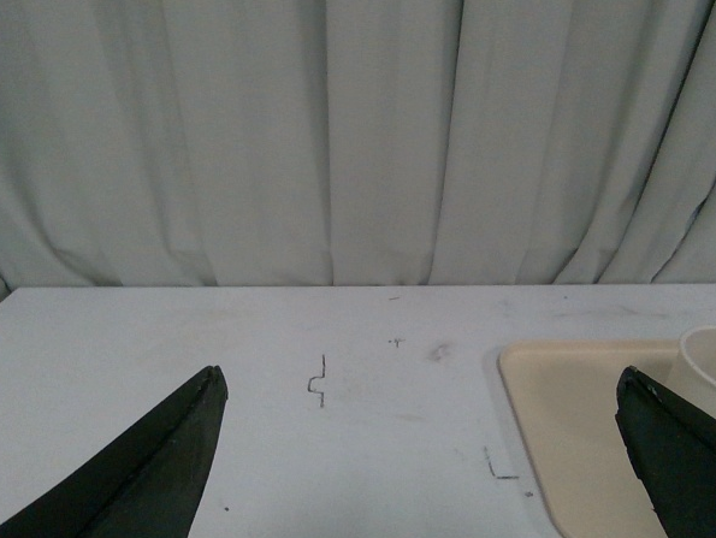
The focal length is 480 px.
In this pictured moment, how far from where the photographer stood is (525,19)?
1.335 feet

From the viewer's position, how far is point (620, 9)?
417 mm

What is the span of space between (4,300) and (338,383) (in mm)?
431

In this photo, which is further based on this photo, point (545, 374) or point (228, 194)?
point (228, 194)

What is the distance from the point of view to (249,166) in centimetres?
48.3

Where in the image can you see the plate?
[567,408]

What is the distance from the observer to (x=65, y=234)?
53.8cm

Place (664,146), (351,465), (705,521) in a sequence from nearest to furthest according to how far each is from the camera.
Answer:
(705,521) < (351,465) < (664,146)

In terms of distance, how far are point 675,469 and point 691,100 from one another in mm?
499

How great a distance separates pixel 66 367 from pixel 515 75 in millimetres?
512

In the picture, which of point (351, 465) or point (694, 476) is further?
point (351, 465)

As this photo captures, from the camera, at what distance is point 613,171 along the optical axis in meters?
0.50

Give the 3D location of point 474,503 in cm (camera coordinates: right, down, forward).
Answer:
(8.5, 17.1, 34.5)

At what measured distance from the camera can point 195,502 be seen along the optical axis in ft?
0.29

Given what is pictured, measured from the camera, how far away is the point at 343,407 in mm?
427

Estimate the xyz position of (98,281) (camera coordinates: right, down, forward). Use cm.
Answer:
(-31.6, 1.5, 58.7)

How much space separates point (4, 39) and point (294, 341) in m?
0.38

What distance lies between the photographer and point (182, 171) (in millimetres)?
493
